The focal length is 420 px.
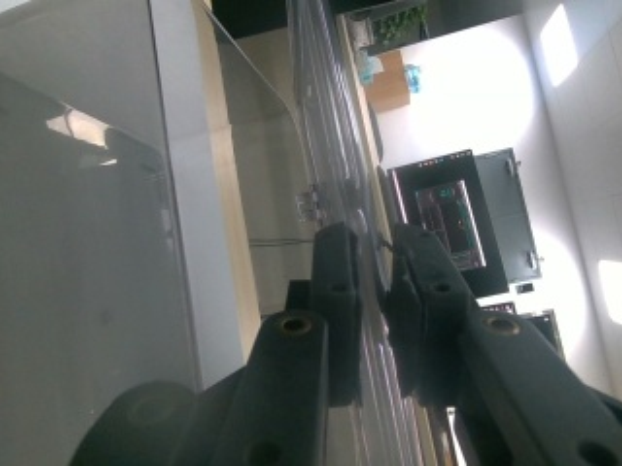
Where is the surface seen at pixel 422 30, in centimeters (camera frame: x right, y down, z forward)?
(117.0, -212.0, 432.5)

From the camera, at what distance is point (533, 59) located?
3.864 m

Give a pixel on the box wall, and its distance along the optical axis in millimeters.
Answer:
[41,255], 194 millimeters

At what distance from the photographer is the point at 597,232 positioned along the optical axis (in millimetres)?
3458

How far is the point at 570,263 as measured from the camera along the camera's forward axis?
375.4 cm

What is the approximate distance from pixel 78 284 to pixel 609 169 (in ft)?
12.566

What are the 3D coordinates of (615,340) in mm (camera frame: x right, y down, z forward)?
(2656, 943, 3516)

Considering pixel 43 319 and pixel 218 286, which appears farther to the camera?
pixel 218 286

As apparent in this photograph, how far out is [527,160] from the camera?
383.9 centimetres

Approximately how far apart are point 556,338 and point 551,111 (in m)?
2.111

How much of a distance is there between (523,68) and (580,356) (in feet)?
8.973

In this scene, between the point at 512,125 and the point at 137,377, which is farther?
the point at 512,125

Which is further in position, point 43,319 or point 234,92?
point 234,92

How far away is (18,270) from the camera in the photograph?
0.181 m

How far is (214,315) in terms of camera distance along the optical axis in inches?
12.38

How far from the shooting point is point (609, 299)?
3.483 meters

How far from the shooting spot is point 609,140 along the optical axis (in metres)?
3.061

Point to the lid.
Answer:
(325, 146)

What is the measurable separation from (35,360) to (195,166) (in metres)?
0.187
